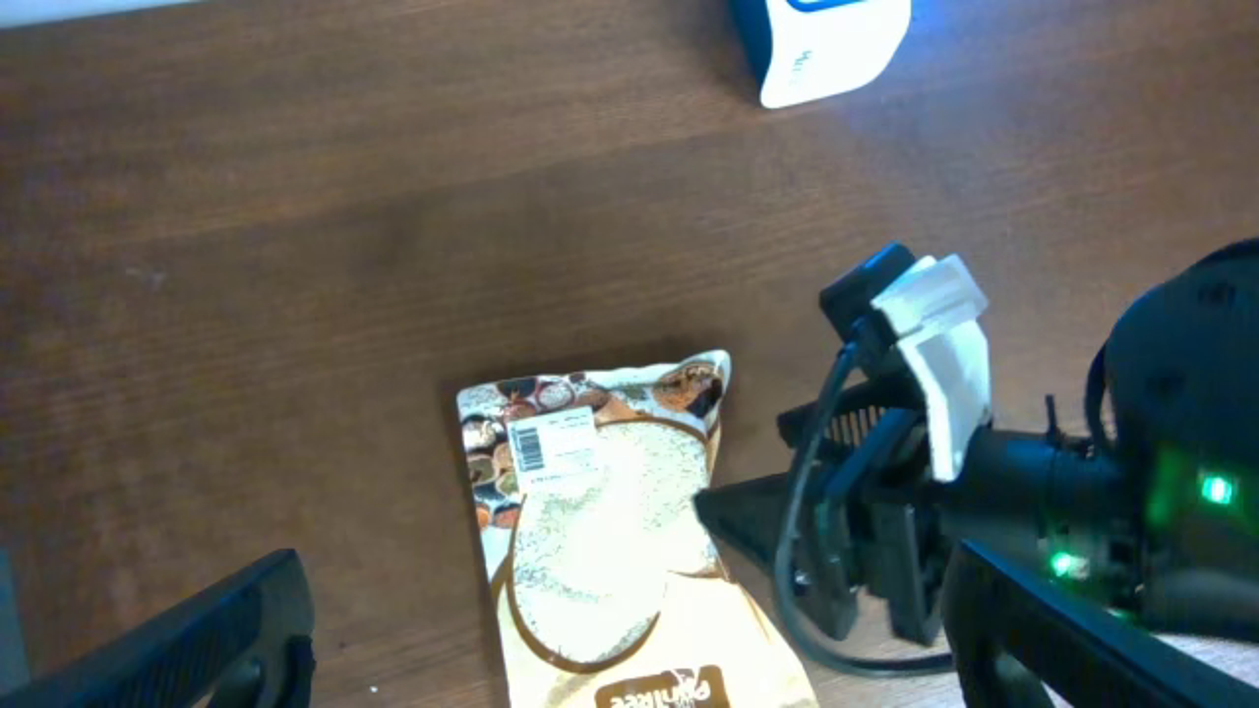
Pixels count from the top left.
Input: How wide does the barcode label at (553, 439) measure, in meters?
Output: about 0.048 m
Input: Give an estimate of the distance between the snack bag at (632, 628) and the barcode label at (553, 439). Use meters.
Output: about 0.110 m
